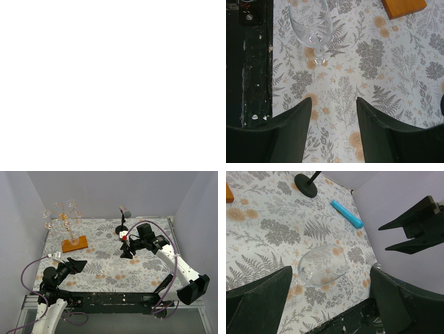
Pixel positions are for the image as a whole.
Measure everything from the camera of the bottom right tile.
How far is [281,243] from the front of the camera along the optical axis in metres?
0.403

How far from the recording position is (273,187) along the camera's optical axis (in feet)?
1.515

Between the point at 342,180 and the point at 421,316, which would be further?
the point at 342,180

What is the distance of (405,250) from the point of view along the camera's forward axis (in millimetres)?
332

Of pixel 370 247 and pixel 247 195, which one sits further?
pixel 370 247

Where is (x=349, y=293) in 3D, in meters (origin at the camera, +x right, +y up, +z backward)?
(0.070, -0.163, -0.537)

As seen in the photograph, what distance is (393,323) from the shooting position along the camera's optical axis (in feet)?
0.305

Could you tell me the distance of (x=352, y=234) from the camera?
74.2 cm

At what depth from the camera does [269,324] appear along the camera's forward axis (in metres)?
0.098

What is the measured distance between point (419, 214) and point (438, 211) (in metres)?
0.037

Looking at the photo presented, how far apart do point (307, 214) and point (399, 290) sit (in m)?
0.505

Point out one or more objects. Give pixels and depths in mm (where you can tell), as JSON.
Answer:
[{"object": "glass", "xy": [323, 264]}, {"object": "blue cylinder", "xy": [347, 213], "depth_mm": 729}]

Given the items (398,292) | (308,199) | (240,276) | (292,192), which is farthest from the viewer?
(308,199)

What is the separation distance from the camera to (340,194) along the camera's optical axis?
2.737 feet

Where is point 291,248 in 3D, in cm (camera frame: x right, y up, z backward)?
(-12.9, 1.7, -42.0)

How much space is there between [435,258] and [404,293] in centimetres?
78.8

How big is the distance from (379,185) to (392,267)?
54.9 cm

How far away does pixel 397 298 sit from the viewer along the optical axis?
88 mm
